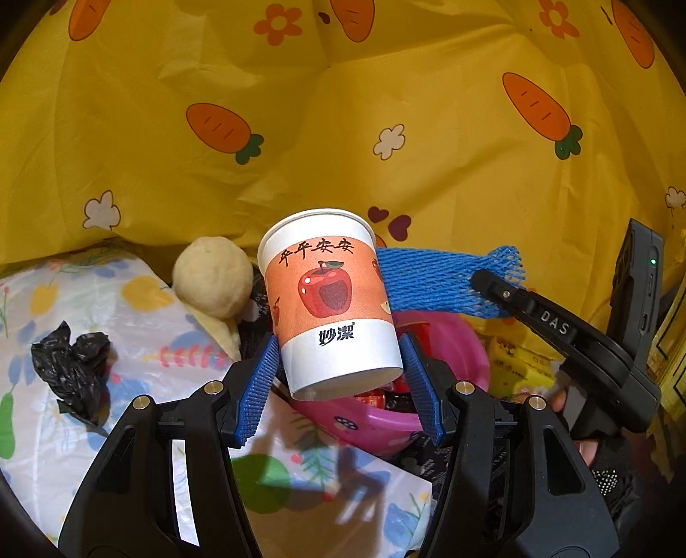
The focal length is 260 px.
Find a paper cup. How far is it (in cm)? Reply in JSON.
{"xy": [334, 330], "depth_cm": 10.0}
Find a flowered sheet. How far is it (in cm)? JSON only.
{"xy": [317, 495], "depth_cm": 16.2}
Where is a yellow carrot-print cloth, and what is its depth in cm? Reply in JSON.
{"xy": [475, 126], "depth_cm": 32.8}
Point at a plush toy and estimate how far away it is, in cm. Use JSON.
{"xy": [213, 272], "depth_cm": 36.7}
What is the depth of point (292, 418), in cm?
22.5
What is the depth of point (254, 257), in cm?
59.0
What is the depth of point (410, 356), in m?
0.100
